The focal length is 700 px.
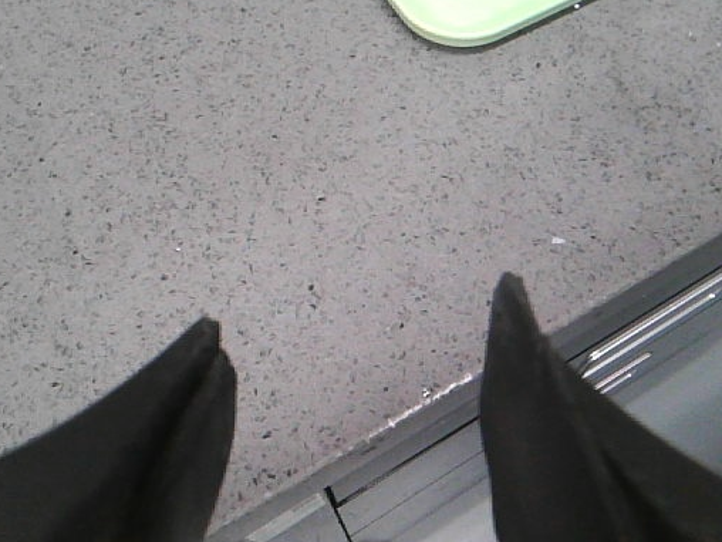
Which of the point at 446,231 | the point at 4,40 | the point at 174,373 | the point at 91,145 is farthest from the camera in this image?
the point at 4,40

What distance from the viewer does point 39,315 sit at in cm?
28.0

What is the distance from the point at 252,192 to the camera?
30.1cm

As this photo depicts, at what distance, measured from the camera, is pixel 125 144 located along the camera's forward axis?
1.028 feet

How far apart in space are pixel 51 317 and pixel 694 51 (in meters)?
0.309

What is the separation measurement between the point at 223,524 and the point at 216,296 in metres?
0.084

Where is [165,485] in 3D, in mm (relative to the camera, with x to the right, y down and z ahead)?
(-24, 27, 90)

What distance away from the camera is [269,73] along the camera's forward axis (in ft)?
1.075

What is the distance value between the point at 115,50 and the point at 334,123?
117 mm

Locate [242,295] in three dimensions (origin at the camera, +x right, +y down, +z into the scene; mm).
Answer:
(-47, 10, 281)

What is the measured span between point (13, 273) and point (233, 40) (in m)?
0.147

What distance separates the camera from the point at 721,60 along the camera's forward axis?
0.322m

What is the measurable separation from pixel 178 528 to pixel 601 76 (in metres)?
0.291

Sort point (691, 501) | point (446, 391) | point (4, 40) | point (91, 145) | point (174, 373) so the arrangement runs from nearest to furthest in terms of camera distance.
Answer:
point (691, 501) → point (174, 373) → point (446, 391) → point (91, 145) → point (4, 40)

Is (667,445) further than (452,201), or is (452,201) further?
(452,201)

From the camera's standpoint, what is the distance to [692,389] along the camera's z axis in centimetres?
112.6

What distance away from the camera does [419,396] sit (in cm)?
26.2

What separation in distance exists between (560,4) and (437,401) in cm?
20.3

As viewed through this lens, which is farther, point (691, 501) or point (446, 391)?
point (446, 391)

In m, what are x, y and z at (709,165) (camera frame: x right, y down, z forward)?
(0.151, -0.045, 0.299)

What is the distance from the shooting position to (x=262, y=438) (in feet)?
0.845

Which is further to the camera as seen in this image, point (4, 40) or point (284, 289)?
point (4, 40)

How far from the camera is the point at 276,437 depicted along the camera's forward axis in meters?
0.258
